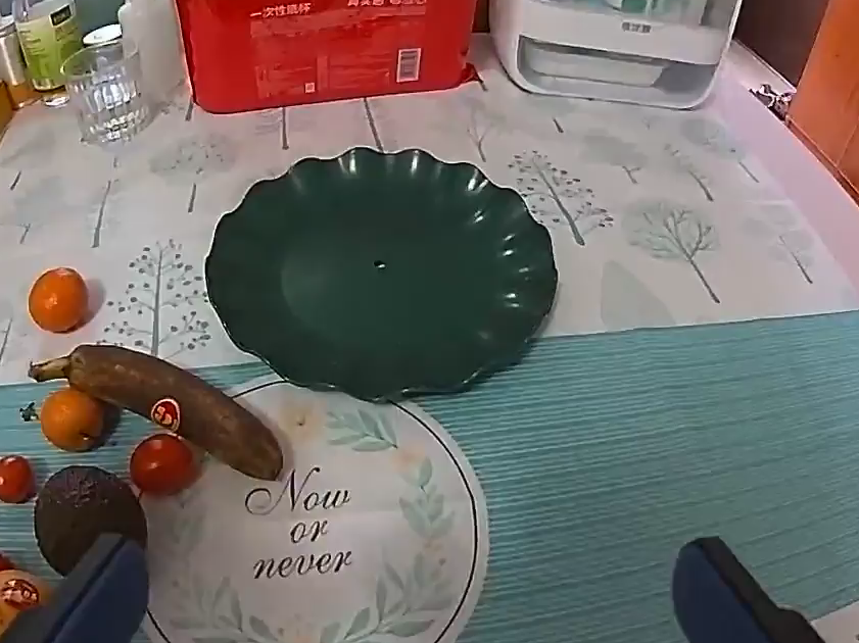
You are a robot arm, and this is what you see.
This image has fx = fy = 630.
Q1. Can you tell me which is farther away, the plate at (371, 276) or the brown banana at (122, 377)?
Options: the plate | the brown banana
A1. the plate

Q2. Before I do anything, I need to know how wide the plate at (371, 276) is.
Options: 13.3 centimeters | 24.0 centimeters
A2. 24.0 centimeters

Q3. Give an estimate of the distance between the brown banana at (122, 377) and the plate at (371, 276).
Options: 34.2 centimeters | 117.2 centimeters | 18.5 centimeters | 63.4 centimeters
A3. 18.5 centimeters

